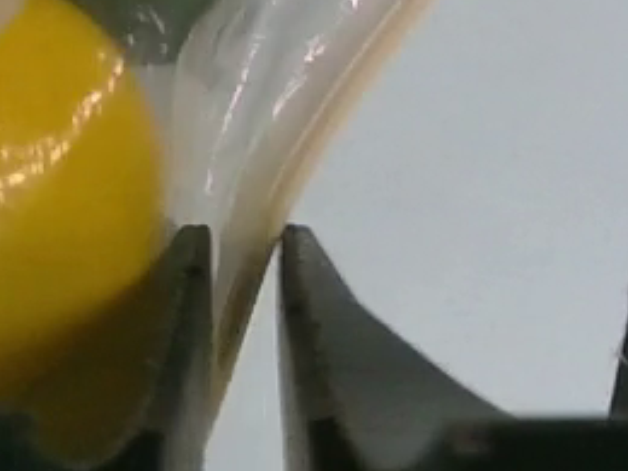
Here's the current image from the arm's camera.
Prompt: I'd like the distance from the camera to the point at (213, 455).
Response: 24.2 centimetres

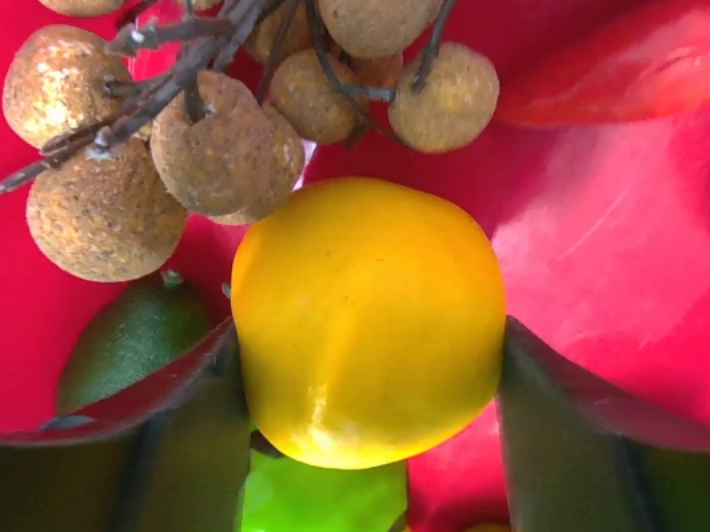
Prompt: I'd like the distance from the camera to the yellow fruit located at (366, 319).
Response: 10.4 centimetres

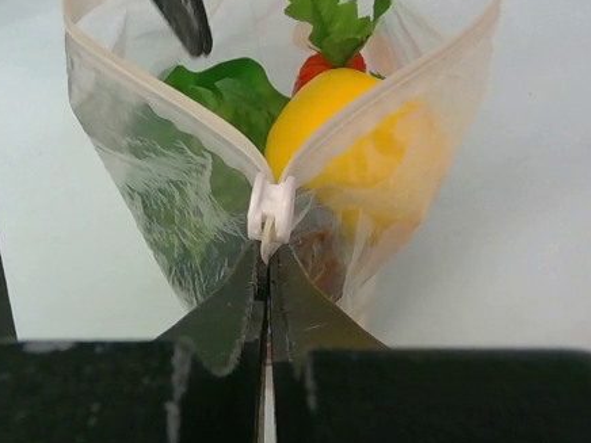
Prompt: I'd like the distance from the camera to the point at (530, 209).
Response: 41.8 centimetres

